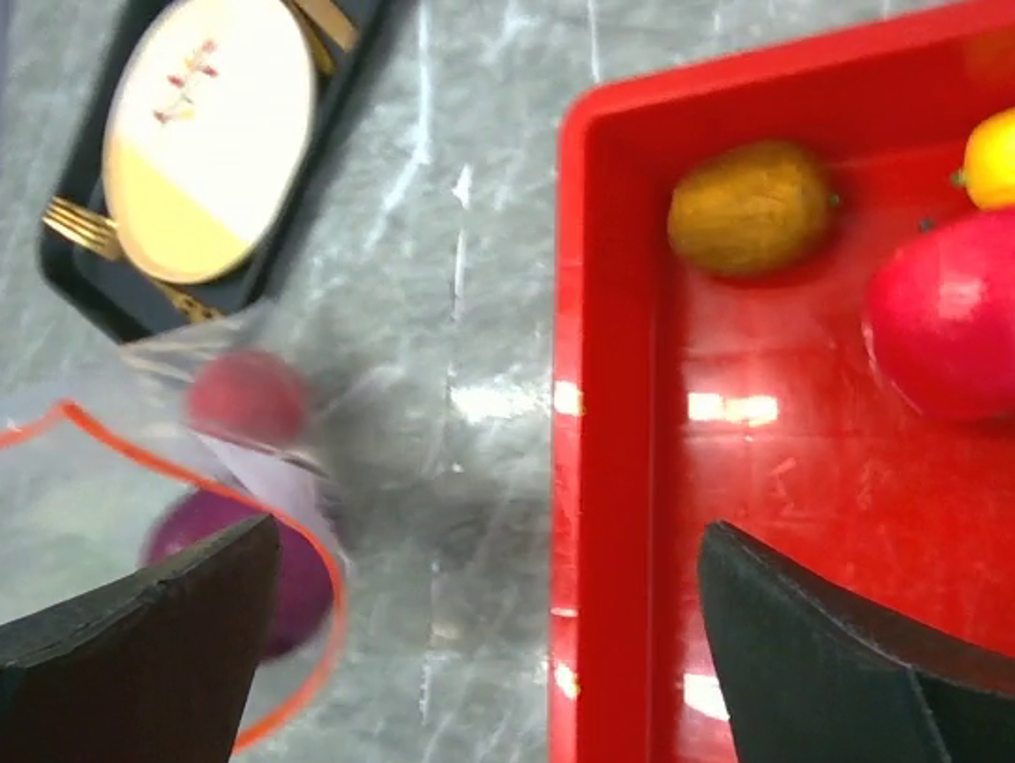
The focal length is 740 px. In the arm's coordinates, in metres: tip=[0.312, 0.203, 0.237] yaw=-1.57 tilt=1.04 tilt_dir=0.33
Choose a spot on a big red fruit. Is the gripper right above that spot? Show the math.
Big red fruit: at (978, 310)
Spot straight below the gripper: (732, 518)
Error right in the image ≈ 0.097 m
Error up in the image ≈ 0.069 m
Image right, in the arm's axes = (cos(yaw), sin(yaw)) = (cos(-1.57), sin(-1.57)) = (0.001, -1.000)
Image up, in the arm's axes = (-sin(yaw), cos(yaw)) = (1.000, 0.001)
Move = error right × image right + error up × image up = 0.097 × (0.001, -1.000) + 0.069 × (1.000, 0.001) = (0.069, -0.097) m
Goal = tip + move = (0.312, 0.203) + (0.069, -0.097) = (0.381, 0.106) m
Distance to move = √(0.069² + (-0.097)²) = 0.119 m
Lined up (within 0.02 m)? 0.119 ≥ 0.02, so no
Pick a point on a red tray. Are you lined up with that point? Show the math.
Red tray: at (712, 402)
Spot straight below the gripper: (732, 518)
Error right in the image ≈ -0.008 m
Error up in the image ≈ 0.054 m
Image right, in the arm's axes = (cos(yaw), sin(yaw)) = (cos(-1.57), sin(-1.57)) = (0.001, -1.000)
Image up, in the arm's axes = (-sin(yaw), cos(yaw)) = (1.000, 0.001)
Move = error right × image right + error up × image up = -0.008 × (0.001, -1.000) + 0.054 × (1.000, 0.001) = (0.054, 0.008) m
Goal = tip + move = (0.312, 0.203) + (0.054, 0.008) = (0.366, 0.211) m
Distance to move = √(0.054² + 0.008²) = 0.055 m
Lined up (within 0.02 m)? 0.055 ≥ 0.02, so no
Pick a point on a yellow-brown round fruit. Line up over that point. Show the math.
Yellow-brown round fruit: at (750, 214)
Spot straight below the gripper: (732, 518)
Error right in the image ≈ 0.020 m
Error up in the image ≈ 0.125 m
Image right, in the arm's axes = (cos(yaw), sin(yaw)) = (cos(-1.57), sin(-1.57)) = (0.001, -1.000)
Image up, in the arm's axes = (-sin(yaw), cos(yaw)) = (1.000, 0.001)
Move = error right × image right + error up × image up = 0.020 × (0.001, -1.000) + 0.125 × (1.000, 0.001) = (0.125, -0.020) m
Goal = tip + move = (0.312, 0.203) + (0.125, -0.020) = (0.437, 0.183) m
Distance to move = √(0.125² + (-0.020)²) = 0.127 m
Lined up already (within 0.02 m)? 0.127 ≥ 0.02, so no
